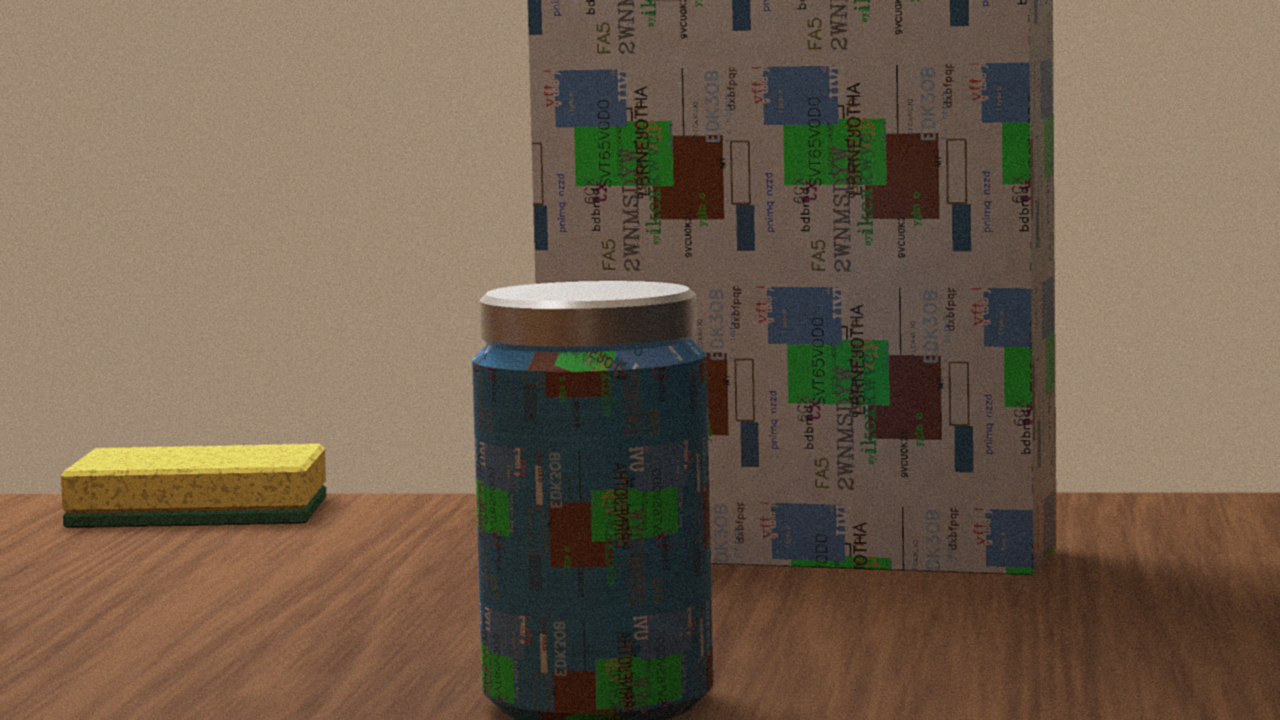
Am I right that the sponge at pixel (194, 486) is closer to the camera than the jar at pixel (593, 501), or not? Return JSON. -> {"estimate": false}
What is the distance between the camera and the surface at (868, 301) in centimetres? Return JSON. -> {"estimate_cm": 109.7}
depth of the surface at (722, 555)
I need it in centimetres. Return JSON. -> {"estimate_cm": 112.6}
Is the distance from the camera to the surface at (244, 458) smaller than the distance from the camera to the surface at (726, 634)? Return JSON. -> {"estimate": false}
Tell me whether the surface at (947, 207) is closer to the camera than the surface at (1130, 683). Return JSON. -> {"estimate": false}
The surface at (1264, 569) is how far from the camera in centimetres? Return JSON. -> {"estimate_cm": 109.3}
